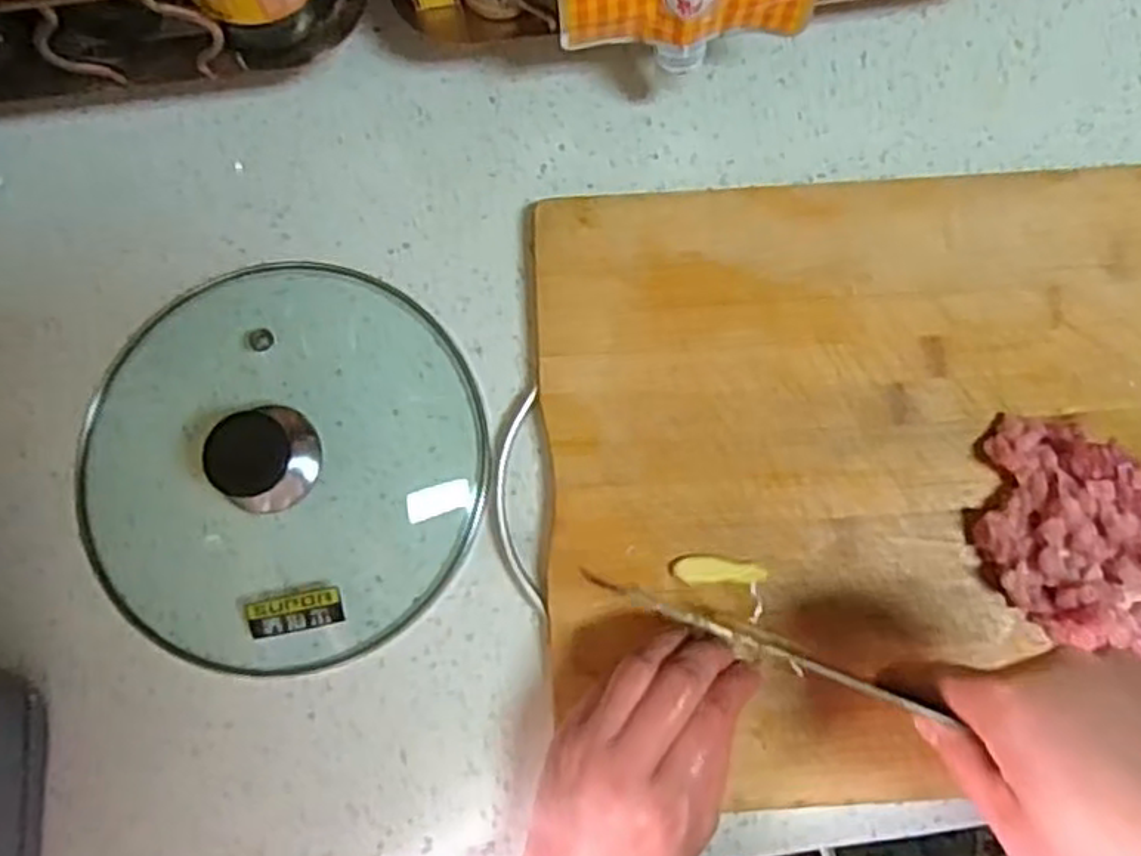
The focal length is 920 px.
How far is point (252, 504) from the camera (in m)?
0.41
